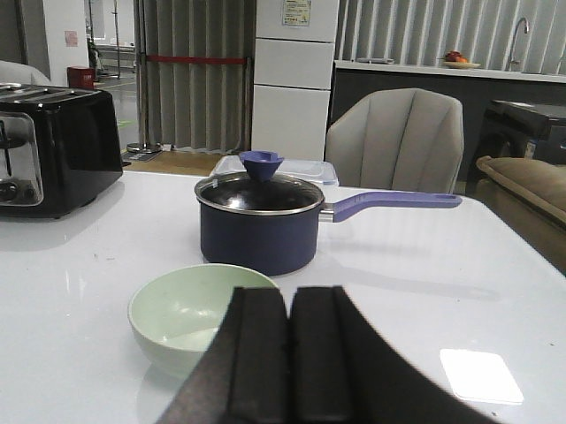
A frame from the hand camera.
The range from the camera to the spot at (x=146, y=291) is 16 inches.
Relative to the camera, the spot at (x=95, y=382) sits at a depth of 14 inches.
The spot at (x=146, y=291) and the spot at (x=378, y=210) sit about 20 inches from each other.
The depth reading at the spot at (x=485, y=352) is 17 inches.
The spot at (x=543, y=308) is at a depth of 21 inches.
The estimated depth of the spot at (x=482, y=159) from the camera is 70 inches.
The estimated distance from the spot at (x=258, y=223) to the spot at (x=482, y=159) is 60 inches.
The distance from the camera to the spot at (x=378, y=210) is 32 inches.
